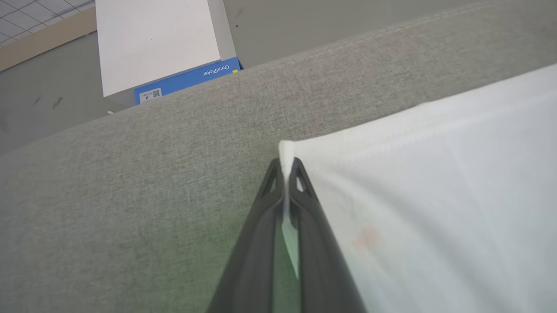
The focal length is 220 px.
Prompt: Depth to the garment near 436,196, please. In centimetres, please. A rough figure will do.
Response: 10 cm.

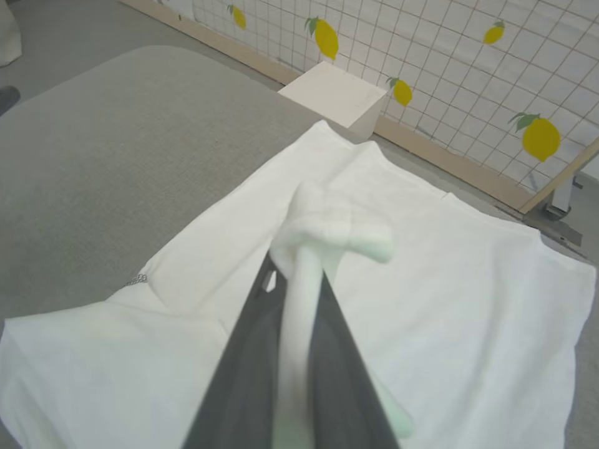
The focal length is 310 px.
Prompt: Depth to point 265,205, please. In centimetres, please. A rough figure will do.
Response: 32 cm.

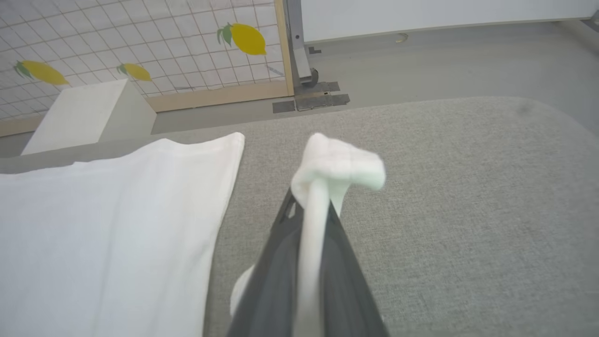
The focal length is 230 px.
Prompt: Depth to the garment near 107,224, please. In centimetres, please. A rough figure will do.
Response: 17 cm.

